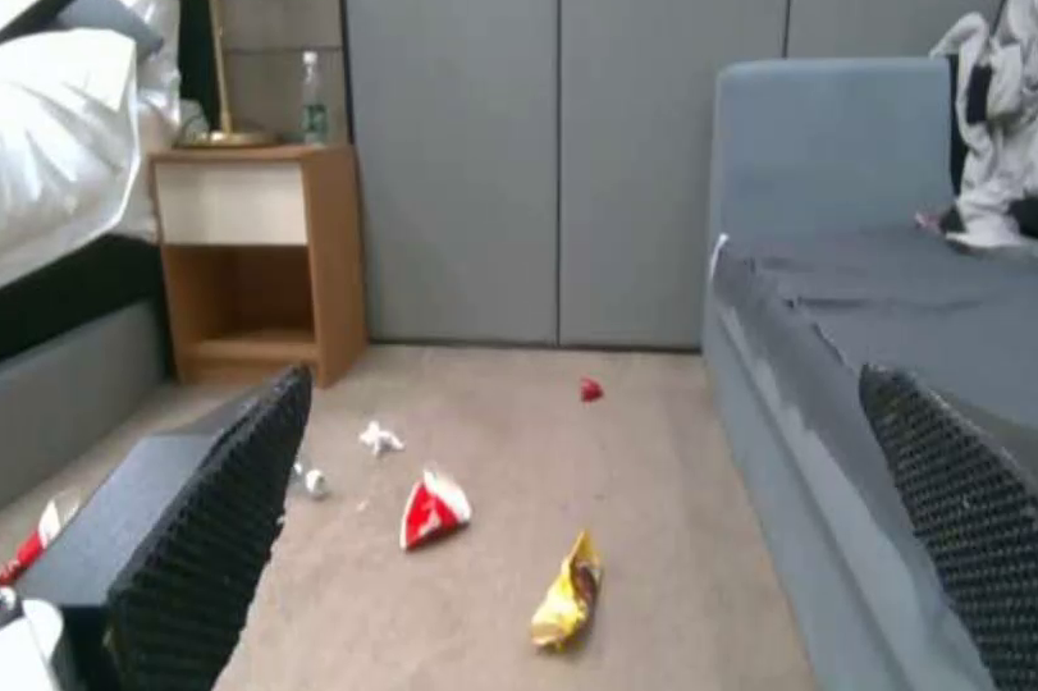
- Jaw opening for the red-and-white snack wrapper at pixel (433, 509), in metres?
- 0.105 metres
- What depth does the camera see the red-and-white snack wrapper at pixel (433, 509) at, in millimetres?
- 991 millimetres
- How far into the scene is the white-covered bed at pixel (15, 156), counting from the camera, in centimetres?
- 105.7 centimetres
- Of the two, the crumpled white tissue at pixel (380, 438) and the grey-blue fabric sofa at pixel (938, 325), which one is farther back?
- the crumpled white tissue
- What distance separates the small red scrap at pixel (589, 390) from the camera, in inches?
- 55.3 inches
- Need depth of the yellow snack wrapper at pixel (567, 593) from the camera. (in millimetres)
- 824 millimetres
